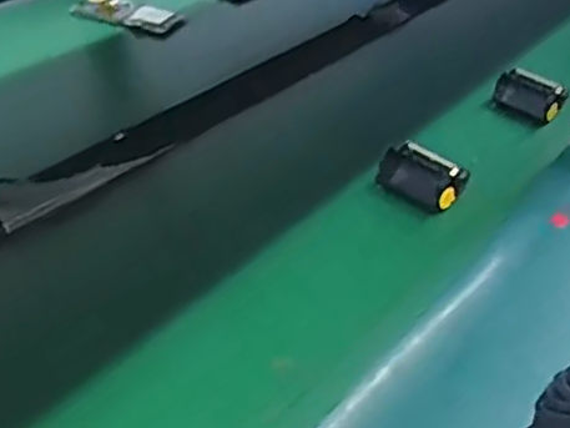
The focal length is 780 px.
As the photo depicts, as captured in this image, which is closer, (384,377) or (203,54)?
(384,377)

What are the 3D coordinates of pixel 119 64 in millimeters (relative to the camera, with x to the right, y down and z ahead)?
(-234, -213, 1158)

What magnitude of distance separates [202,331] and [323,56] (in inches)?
22.76

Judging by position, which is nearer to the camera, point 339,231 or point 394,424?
point 394,424

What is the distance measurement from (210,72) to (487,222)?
518 mm

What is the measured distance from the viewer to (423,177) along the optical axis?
2.272 feet

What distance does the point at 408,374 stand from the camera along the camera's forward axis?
1.712 feet

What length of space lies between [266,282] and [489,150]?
30.0 centimetres

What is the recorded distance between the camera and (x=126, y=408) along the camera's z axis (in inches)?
19.49

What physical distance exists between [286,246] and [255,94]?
460mm

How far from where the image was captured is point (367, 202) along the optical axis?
27.35 inches

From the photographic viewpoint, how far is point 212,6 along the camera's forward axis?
1065 mm

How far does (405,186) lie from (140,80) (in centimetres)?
55.9

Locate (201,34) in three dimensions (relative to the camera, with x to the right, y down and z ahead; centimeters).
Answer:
(-10.8, -23.6, 105.9)

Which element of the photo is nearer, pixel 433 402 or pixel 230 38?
pixel 433 402

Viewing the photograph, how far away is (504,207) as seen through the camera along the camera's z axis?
2.255 feet

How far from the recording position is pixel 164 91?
1.105 metres

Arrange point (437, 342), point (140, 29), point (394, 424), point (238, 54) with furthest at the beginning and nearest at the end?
point (238, 54) → point (140, 29) → point (437, 342) → point (394, 424)

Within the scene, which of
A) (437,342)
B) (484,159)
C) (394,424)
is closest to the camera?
(394,424)

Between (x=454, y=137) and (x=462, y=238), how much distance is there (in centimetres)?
17.0

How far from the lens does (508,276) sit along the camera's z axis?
0.611 metres

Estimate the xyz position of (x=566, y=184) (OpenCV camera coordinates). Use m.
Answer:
(0.268, -0.029, 0.721)

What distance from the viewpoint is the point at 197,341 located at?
0.534 meters
